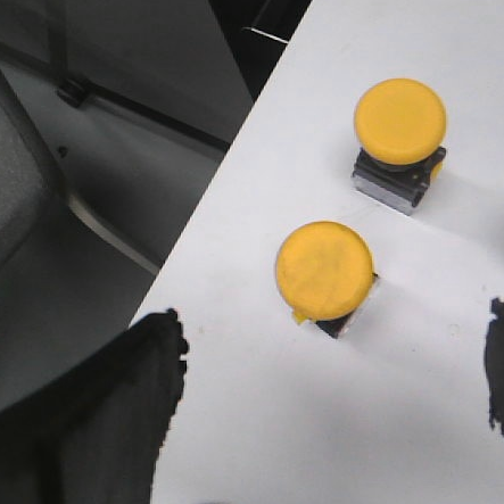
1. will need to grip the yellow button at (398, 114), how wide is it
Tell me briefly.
Probably around 4 cm.
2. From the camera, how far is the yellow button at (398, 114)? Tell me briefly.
23 cm or so.
